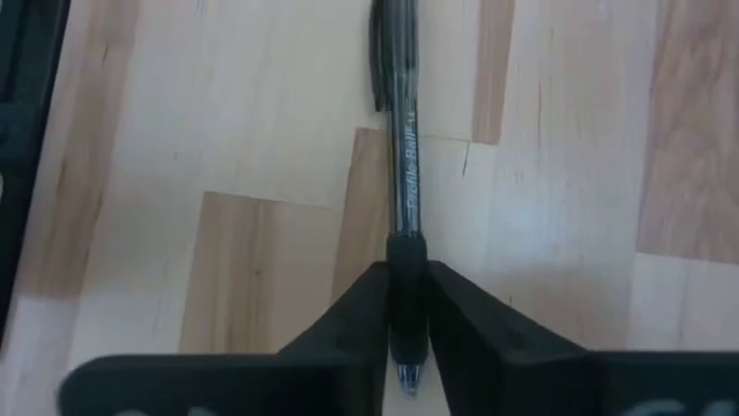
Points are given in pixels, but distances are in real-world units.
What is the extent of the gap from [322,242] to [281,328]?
2.7 centimetres

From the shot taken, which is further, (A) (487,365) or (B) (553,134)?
(B) (553,134)

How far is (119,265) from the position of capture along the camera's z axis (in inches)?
4.29

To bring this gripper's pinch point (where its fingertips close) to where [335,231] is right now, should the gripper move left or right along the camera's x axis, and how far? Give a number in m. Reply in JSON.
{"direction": "left", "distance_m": 0.021}

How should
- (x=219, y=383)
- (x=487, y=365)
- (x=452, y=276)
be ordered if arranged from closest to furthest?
(x=219, y=383)
(x=487, y=365)
(x=452, y=276)

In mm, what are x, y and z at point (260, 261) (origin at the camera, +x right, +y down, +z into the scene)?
(-32, 15, 108)

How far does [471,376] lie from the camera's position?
2.75 inches

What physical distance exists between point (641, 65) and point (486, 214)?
64mm

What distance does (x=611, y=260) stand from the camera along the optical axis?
10.6 centimetres

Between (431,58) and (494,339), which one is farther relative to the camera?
(431,58)

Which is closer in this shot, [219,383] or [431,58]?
[219,383]

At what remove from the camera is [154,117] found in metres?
0.111

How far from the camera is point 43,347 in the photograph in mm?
108

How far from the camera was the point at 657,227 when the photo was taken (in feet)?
0.350

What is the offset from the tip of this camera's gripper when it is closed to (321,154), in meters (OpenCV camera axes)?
(-0.025, -0.035, 0.000)

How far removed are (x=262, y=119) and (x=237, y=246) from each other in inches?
1.49

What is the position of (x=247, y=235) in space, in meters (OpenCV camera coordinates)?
(-0.035, 0.007, 0.109)

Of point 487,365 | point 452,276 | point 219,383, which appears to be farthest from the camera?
point 452,276

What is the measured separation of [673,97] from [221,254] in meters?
0.140

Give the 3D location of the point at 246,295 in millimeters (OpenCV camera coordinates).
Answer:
(-36, 24, 108)

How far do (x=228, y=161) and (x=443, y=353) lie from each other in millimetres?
79

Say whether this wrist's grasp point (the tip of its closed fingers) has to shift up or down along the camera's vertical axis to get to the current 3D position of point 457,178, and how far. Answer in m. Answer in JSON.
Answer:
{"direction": "up", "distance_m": 0.028}

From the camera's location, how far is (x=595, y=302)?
0.106 meters

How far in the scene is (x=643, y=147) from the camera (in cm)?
10.8

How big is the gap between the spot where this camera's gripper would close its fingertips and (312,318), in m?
0.030

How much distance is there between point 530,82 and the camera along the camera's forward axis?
0.110 m
